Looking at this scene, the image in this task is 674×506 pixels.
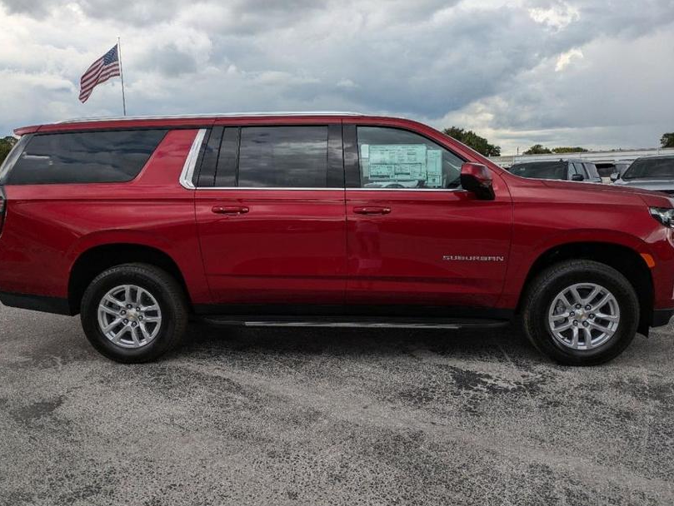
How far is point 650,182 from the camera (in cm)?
1185

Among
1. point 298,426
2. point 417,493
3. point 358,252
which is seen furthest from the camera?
point 358,252

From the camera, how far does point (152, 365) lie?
4.32 metres

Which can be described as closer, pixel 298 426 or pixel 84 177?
pixel 298 426

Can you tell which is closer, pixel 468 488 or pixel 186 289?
pixel 468 488

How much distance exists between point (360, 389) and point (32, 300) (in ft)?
8.67

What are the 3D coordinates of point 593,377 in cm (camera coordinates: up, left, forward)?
(-88, -180, 397)

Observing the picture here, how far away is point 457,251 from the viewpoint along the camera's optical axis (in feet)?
13.3

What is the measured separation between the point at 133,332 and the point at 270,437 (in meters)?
1.76

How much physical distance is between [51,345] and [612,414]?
4393 mm

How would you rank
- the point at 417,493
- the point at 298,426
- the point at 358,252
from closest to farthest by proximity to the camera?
the point at 417,493 → the point at 298,426 → the point at 358,252

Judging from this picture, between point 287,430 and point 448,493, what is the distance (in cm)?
101

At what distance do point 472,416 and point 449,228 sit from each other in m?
1.34

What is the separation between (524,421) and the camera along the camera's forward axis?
10.7 ft

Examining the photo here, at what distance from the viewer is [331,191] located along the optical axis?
4.11 m

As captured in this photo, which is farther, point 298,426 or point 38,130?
point 38,130

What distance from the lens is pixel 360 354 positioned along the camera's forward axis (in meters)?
4.51

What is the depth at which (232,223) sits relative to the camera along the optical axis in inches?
162

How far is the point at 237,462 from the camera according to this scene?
281 centimetres

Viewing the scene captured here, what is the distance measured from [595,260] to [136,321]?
11.5ft

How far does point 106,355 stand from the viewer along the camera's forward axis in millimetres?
4338

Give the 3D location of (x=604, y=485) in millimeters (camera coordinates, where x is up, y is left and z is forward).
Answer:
(-1071, -1230, 2586)

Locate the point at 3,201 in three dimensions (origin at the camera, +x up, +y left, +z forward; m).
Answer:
(0.39, 2.51, 4.30)
